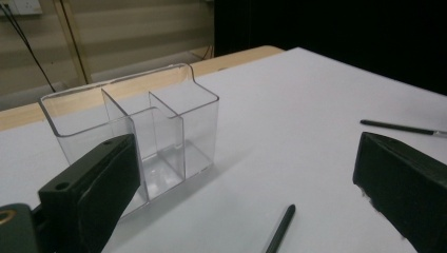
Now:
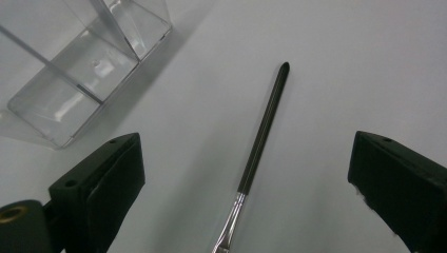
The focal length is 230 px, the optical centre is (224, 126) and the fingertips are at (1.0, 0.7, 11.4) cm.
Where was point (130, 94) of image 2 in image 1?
[170, 201]
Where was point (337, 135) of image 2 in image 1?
out of view
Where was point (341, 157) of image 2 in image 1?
out of view
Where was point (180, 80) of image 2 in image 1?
[210, 200]
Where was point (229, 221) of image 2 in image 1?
out of view
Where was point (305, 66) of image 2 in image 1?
[309, 213]
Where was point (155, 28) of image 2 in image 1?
[200, 163]
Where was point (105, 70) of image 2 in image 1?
[159, 180]
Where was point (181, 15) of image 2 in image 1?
[222, 158]
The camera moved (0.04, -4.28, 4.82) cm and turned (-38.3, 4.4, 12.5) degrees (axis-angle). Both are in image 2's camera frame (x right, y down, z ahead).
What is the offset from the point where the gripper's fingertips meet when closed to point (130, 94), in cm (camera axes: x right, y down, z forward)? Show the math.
Same point in image 1: (170, 201)
Lens distortion: small
Without the rotation = (170, 201) rotated by (38.3, -4.4, -12.5) degrees = (151, 55)
Parallax in y = 55 − 94 = -39 px
Pixels from centre = 55 − 126 = -71 px
Depth = (focal length × move down − pixels from centre × move ahead) / parallax = (230 × (-4.28) − (-71) × 4.82) / (-39) = (-984.4 − (-342.22)) / (-39) = -642.18 / (-39) = 16.5 cm
Right of the camera = (x − centre x) × depth / focal length = (130 − 224) × 16.5 / 230 = -6.7 cm
Down from the camera = (y − centre y) × depth / focal length = (94 − 126) × 16.5 / 230 = -2.3 cm
From the fingertips = (right, down, depth) − fingertips = (-6.7, -2.3, 16.5) − (1.0, 0.7, 11.4) = (-7.7, -3.0, 5.1) cm
Would closing now pinch that exact spot? no
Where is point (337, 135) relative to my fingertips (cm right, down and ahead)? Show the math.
Same point in image 1: out of view, so can't triangulate
Depth ≈ 16.3 cm
Right of the camera = (x − centre x) × depth / focal length = (337 − 224) × 16.3 / 230 = 8.0 cm
Down from the camera = (y − centre y) × depth / focal length = (135 − 126) × 16.3 / 230 = 0.6 cm
From the fingertips = (right, down, depth) − fingertips = (8.0, 0.6, 16.3) − (1.0, 0.7, 11.4) = (7.0, -0.1, 4.9) cm
Would closing now pinch that exact spot? no
